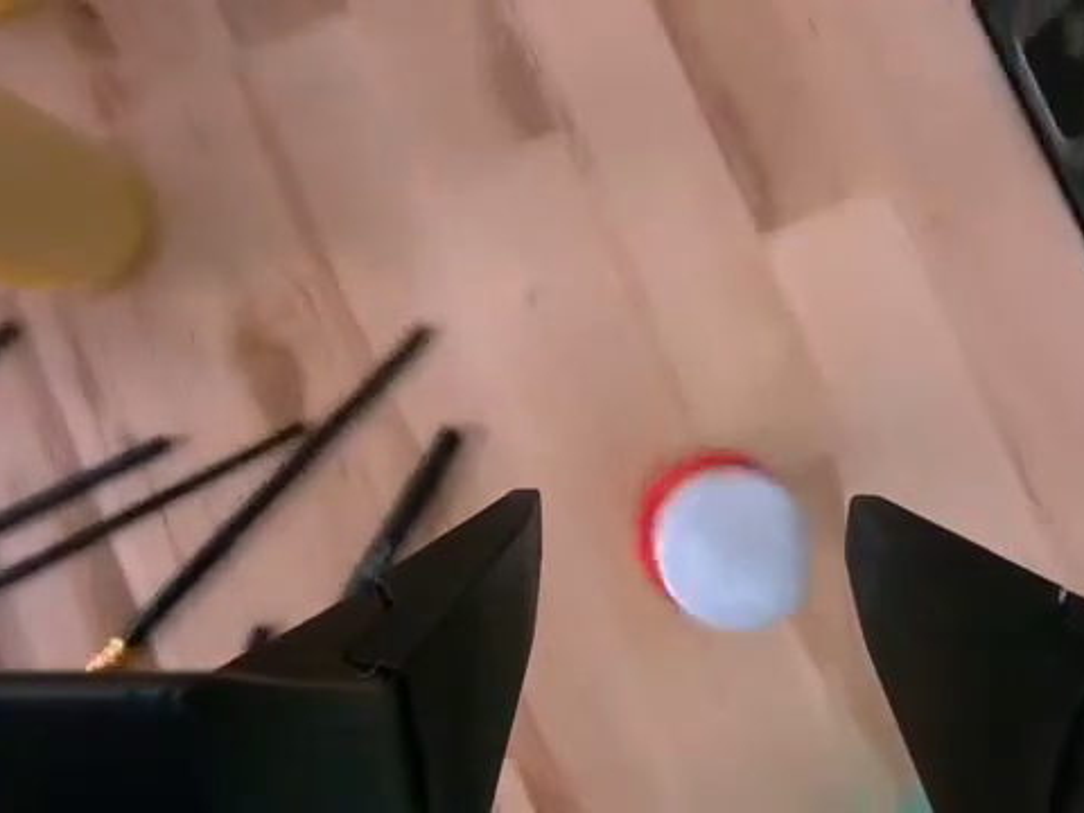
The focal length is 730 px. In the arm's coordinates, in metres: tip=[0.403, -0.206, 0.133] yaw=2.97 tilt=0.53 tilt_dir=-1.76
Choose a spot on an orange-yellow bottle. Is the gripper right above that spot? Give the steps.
Orange-yellow bottle: pixel (28, 202)
Going straight down, the gripper lands at: (691, 541)
Gap right in the picture ≈ -0.162 m
Gap up in the picture ≈ 0.086 m
Picture right, in the arm's axes = (cos(yaw), sin(yaw)) = (cos(2.97), sin(2.97)) = (-0.985, 0.171)
Picture up, in the arm's axes = (-sin(yaw), cos(yaw)) = (-0.171, -0.985)
Move = gap right × picture right + gap up × picture up = -0.162 × (-0.985, 0.171) + 0.086 × (-0.171, -0.985) = (0.145, -0.112) m
Target = tip + move = (0.403, -0.206) + (0.145, -0.112) = (0.548, -0.318) m
Distance to move = √(0.145² + (-0.112)²) = 0.183 m
Lined up (within 0.02 m)? 0.183 ≥ 0.02, so no
